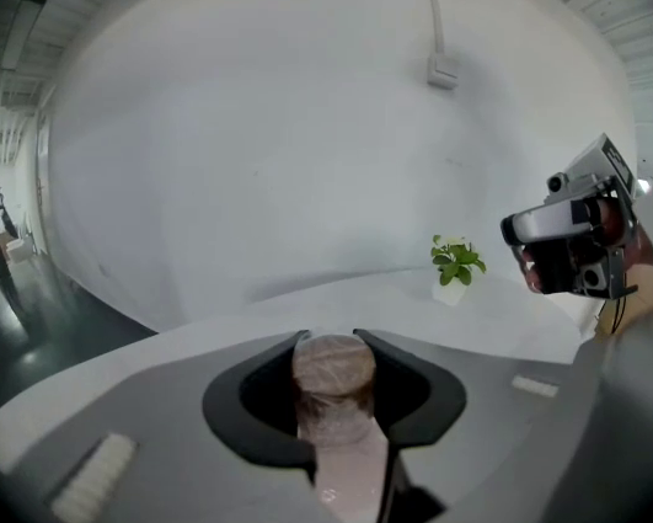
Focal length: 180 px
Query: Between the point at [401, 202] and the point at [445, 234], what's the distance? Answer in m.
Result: 0.185 meters
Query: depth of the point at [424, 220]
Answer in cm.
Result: 51.8 centimeters
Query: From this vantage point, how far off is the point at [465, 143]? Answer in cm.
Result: 41.1 centimeters
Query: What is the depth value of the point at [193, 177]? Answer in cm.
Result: 54.7 centimeters
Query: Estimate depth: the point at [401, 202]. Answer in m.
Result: 0.507 meters
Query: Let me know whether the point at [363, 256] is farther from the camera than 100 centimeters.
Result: no
